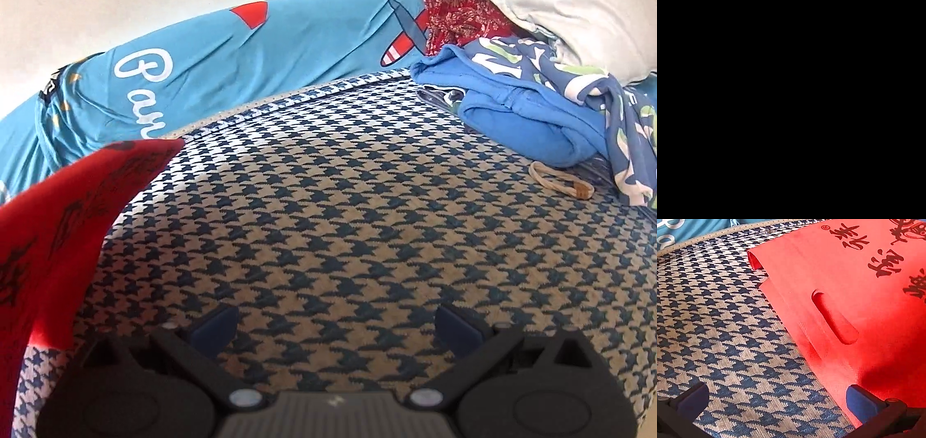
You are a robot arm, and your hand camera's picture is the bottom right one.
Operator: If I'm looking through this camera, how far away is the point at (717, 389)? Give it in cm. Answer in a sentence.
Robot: Looking through the camera, the point at (717, 389) is about 19.1 centimetres away.
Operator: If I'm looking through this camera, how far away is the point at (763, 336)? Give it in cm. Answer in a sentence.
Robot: Looking through the camera, the point at (763, 336) is about 24.1 centimetres away.
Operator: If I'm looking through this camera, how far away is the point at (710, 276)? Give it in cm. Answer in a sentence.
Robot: Looking through the camera, the point at (710, 276) is about 31.1 centimetres away.
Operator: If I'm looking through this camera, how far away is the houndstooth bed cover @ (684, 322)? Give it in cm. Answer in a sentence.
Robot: Looking through the camera, the houndstooth bed cover @ (684, 322) is about 24.4 centimetres away.
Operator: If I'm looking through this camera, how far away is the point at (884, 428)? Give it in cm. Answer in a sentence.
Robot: Looking through the camera, the point at (884, 428) is about 7.0 centimetres away.
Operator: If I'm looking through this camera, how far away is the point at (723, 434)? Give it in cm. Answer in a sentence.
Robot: Looking through the camera, the point at (723, 434) is about 16.0 centimetres away.
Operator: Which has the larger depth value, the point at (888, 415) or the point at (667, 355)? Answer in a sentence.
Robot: Of the point at (888, 415) and the point at (667, 355), the one farther from the camera is the point at (667, 355).
